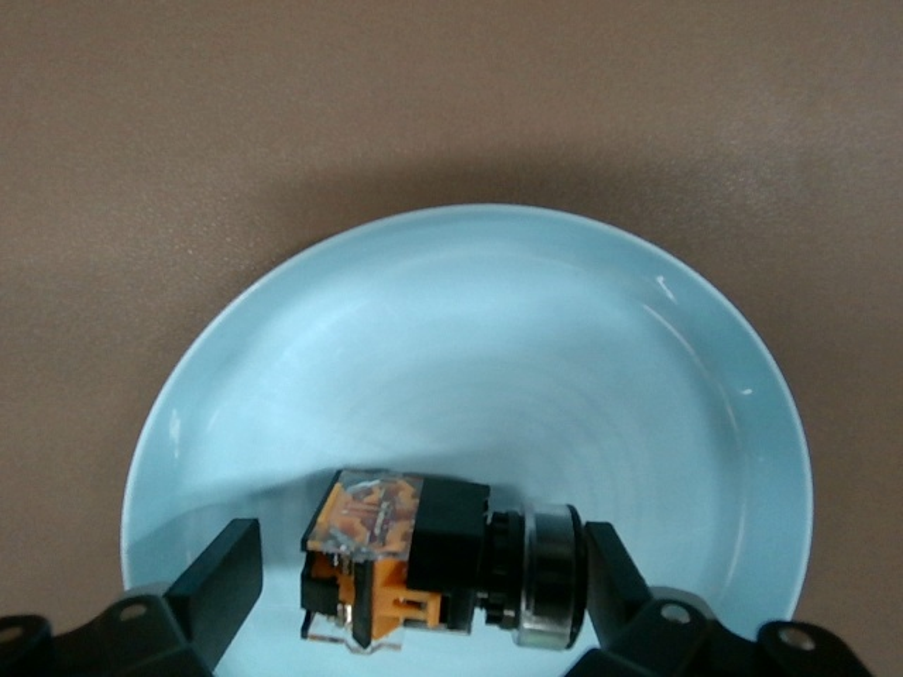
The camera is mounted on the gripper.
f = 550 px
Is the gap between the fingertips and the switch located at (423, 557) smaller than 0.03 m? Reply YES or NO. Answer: NO
